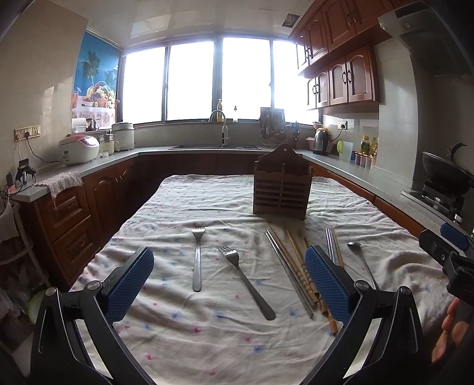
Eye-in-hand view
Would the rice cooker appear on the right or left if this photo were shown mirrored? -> Right
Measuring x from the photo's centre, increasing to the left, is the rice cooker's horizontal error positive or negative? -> Positive
